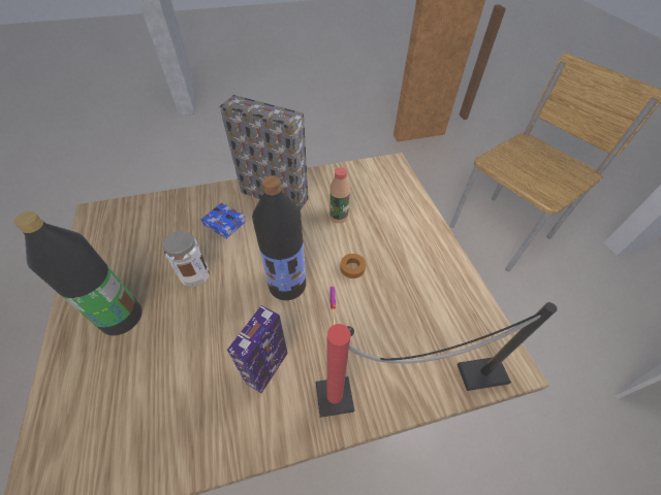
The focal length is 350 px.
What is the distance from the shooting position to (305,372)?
69.4cm

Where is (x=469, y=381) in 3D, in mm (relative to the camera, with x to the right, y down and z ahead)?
(265, 255, 672)

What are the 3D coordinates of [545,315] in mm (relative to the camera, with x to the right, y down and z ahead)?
(298, 94, 487)

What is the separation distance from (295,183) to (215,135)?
195.0 centimetres

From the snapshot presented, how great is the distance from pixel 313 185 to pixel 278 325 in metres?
0.54

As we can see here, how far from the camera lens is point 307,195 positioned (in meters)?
0.98

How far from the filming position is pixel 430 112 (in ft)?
7.91

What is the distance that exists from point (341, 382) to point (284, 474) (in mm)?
955

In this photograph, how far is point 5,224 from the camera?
2.00m

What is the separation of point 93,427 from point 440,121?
2.52 metres

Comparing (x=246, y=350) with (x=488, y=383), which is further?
(x=488, y=383)

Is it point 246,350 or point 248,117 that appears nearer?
point 246,350

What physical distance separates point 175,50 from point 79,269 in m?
2.33

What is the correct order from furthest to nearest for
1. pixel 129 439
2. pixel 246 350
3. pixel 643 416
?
pixel 643 416 → pixel 129 439 → pixel 246 350

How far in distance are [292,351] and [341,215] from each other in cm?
37.2

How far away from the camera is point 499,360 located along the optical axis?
0.62 meters

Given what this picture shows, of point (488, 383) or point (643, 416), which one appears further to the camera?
point (643, 416)

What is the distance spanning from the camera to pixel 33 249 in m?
0.54

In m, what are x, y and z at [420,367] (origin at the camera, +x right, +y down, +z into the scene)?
(0.180, 0.240, 0.703)

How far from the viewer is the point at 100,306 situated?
25.86 inches

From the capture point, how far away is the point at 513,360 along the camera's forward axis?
71.4cm

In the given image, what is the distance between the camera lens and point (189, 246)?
724mm

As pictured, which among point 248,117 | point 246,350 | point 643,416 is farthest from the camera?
point 643,416
